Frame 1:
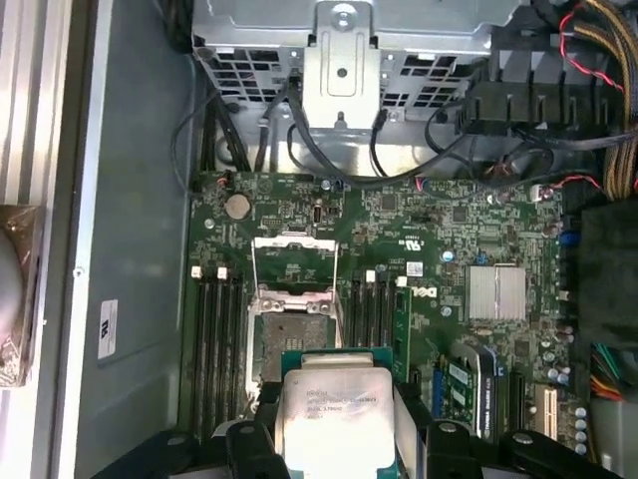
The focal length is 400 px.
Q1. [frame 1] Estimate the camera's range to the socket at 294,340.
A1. approximately 31.5 centimetres

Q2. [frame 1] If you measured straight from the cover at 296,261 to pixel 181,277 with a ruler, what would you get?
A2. approximately 9.2 centimetres

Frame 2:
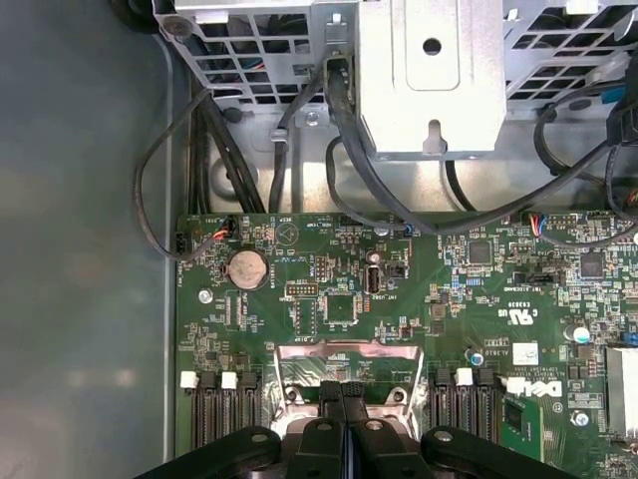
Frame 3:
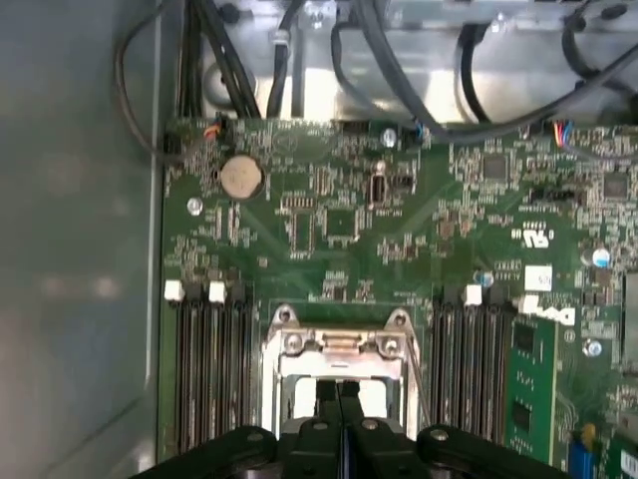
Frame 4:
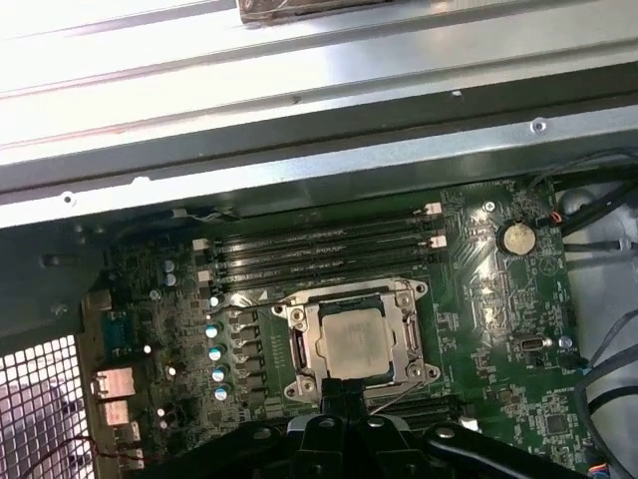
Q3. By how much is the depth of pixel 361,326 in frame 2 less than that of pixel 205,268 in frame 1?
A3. 9.9 centimetres

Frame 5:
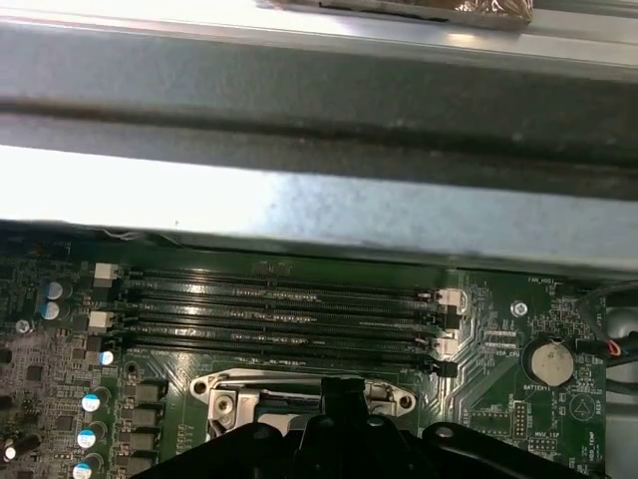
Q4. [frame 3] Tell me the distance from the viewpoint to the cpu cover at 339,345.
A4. approximately 18.7 centimetres

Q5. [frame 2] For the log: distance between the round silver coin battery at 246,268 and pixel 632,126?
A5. approximately 17.9 centimetres

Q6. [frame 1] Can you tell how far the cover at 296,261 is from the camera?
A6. approximately 32.2 centimetres

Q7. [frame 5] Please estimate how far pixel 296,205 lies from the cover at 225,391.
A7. approximately 15.8 centimetres

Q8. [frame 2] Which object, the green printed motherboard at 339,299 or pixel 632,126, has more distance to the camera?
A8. the green printed motherboard at 339,299

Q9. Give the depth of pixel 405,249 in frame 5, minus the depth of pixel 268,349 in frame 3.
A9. -15.3 centimetres

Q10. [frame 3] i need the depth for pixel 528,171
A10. approximately 19.0 centimetres

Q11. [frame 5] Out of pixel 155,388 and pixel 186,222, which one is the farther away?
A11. pixel 155,388

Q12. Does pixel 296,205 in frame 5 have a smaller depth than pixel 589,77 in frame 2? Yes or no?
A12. yes

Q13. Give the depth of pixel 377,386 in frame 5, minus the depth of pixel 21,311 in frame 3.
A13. 6.7 centimetres

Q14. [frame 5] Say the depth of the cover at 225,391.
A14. approximately 17.4 centimetres

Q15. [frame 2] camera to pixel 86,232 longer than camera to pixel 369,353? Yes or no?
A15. no

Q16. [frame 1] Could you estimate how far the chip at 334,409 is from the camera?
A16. approximately 15.2 centimetres

